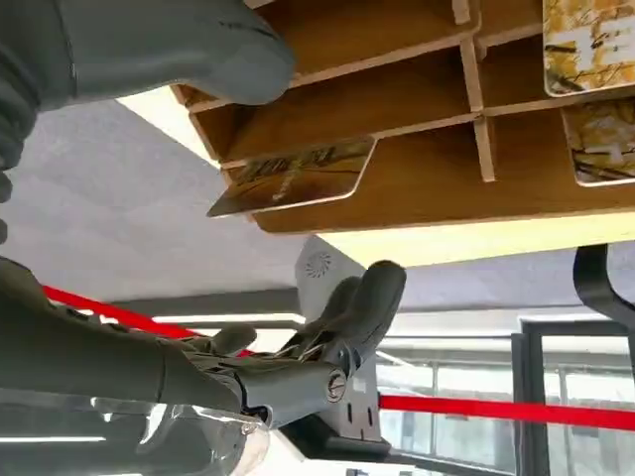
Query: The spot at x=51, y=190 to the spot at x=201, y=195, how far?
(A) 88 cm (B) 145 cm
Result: A
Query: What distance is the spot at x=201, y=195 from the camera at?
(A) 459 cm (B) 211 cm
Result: B
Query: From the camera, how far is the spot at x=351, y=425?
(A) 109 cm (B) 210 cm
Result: A
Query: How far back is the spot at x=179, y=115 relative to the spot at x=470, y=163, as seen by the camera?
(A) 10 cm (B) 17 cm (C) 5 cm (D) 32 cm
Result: B
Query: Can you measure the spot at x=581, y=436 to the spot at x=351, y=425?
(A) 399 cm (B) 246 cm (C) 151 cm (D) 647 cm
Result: B
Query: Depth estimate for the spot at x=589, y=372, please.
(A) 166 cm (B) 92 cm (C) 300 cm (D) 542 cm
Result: C
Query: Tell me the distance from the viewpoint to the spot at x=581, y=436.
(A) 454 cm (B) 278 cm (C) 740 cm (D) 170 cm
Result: B
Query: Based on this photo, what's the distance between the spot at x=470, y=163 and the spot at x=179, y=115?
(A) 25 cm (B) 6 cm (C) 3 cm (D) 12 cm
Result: A
